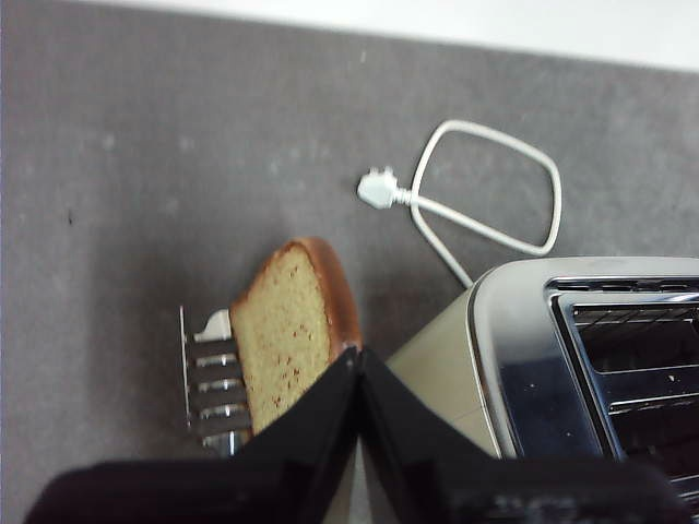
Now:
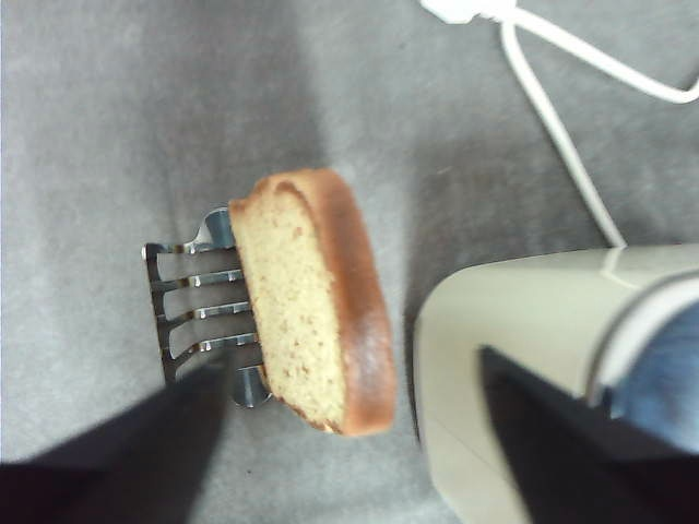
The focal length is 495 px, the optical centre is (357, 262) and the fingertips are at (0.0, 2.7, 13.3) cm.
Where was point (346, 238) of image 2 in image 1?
[332, 269]
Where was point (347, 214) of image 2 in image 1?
[332, 259]
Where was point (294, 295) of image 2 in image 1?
[289, 321]
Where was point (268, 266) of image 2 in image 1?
[265, 322]
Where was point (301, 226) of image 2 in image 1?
[299, 263]
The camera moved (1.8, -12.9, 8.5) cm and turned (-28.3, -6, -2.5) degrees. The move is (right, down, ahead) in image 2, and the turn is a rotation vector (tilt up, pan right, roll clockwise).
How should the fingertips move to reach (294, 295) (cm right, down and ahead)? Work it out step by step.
In image 1: (289, 321)
Lens distortion: small
Corrected for the turn = (289, 321) rotated by (28.3, 6, 2.5) degrees = (343, 65)
Disparity in y = 65 - 295 = -230 px
Pixels from centre = 65 - 262 = -197 px
Depth = (focal length * move down - pixels from centre * move ahead) / disparity = (495 * (-12.9) - (-197) * 8.5) / (-230) = (-6385.5 - (-1674.5)) / (-230) = -4711 / (-230) = 20.5 cm
Right of the camera = (x - centre x) * depth / focal length = (294 - 357) * 20.5 / 495 = -2.6 cm
Down from the camera = (y - centre y) * depth / focal length = (295 - 262) * 20.5 / 495 = 1.4 cm
Offset = (right, down, depth) - fingertips = (-2.6, 1.4, 20.5) - (0.0, 2.7, 13.3) = (-2.6, -1.3, 7.2) cm
If I closed now, would that point be between the fingertips? no
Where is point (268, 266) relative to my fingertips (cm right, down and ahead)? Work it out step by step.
In image 1: (265, 322)
Lens distortion: small
Corrected for the turn = (265, 322) rotated by (28.3, 6, 2.5) degrees = (317, 66)
Disparity in y = 66 - 266 = -200 px
Pixels from centre = 66 - 262 = -196 px
Depth = (focal length * move down - pixels from centre * move ahead) / disparity = (495 * (-12.9) - (-196) * 8.5) / (-200) = (-6385.5 - (-1666)) / (-200) = -4719.5 / (-200) = 23.6 cm
Right of the camera = (x - centre x) * depth / focal length = (268 - 357) * 23.6 / 495 = -4.2 cm
Down from the camera = (y - centre y) * depth / focal length = (266 - 262) * 23.6 / 495 = 0.2 cm
Offset = (right, down, depth) - fingertips = (-4.2, 0.2, 23.6) - (0.0, 2.7, 13.3) = (-4.2, -2.5, 10.3) cm
If I closed now, would that point be between the fingertips? no
